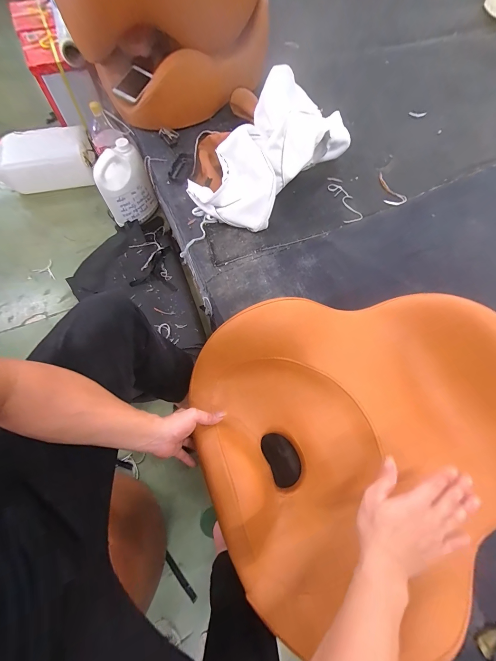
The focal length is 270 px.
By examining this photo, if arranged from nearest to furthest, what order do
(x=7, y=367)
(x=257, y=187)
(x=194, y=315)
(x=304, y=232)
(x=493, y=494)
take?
(x=7, y=367), (x=493, y=494), (x=257, y=187), (x=304, y=232), (x=194, y=315)

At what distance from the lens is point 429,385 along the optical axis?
0.483m

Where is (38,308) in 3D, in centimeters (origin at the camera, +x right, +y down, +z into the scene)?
(-76.5, -7.9, 99.1)

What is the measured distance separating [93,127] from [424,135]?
3.842 ft

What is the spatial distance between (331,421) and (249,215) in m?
0.561

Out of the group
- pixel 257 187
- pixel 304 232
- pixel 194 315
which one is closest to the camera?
pixel 257 187

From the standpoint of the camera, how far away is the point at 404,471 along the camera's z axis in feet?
1.512

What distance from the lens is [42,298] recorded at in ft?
3.294

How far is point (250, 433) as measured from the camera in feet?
1.751

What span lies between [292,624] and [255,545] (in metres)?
0.113

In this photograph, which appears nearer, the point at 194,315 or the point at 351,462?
the point at 351,462

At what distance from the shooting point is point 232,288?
71.3cm

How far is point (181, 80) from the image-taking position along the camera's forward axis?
2.731 ft

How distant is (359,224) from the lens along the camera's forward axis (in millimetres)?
805

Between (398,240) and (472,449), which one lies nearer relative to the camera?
(472,449)

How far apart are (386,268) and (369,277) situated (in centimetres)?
5.7

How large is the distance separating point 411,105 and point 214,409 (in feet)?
4.211

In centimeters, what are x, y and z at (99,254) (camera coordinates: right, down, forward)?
(-60.1, -30.6, 109.5)

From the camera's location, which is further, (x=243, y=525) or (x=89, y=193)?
(x=89, y=193)

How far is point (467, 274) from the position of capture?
29.31 inches

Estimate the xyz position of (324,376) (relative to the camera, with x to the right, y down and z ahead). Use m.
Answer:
(0.146, 0.088, 0.521)

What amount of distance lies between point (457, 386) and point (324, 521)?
0.324 meters

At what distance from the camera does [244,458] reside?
1.659ft
